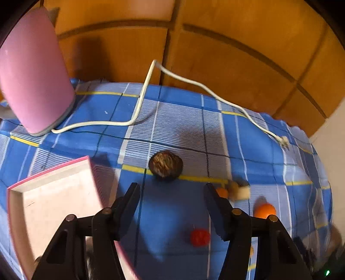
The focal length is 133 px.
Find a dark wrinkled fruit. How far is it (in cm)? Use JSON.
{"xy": [165, 165], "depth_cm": 16.9}
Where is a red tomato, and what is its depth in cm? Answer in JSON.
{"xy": [199, 237], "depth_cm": 13.0}
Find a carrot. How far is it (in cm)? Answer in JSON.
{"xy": [222, 192], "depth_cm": 16.9}
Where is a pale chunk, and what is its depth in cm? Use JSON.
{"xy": [241, 190], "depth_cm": 16.5}
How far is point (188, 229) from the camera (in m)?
0.15
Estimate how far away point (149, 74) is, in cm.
17.2
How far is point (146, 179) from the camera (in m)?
0.17
